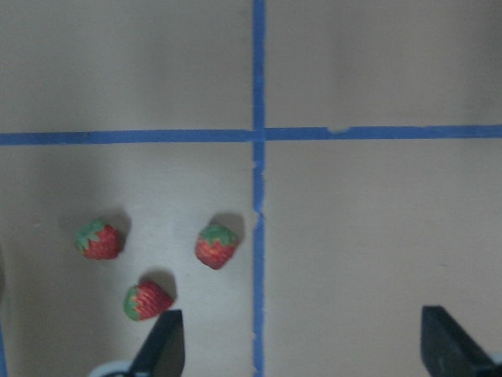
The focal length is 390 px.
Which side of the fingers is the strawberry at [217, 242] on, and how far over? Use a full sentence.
The sideways correction needed to align the end effector with the strawberry at [217, 242] is 0.054 m to the left.
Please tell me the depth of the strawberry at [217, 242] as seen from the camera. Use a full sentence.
Seen from the camera, the strawberry at [217, 242] lies at a depth of 0.295 m.
